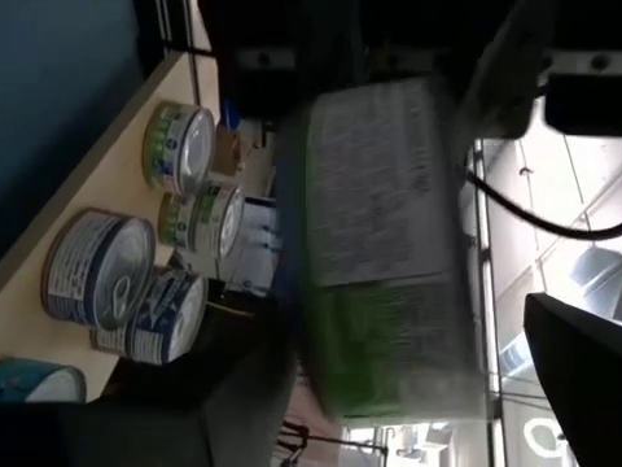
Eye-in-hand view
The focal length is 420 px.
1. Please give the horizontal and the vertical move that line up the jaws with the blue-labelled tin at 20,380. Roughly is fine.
Pointing the fingers straight at the blue-labelled tin at 20,380 calls for a shift of 204 mm left and 98 mm down.
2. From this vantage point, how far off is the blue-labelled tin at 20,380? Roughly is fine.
Measured from the camera, the blue-labelled tin at 20,380 is 228 mm away.
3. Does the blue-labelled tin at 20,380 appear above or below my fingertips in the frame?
The blue-labelled tin at 20,380 appears below the fingertips in the frame.
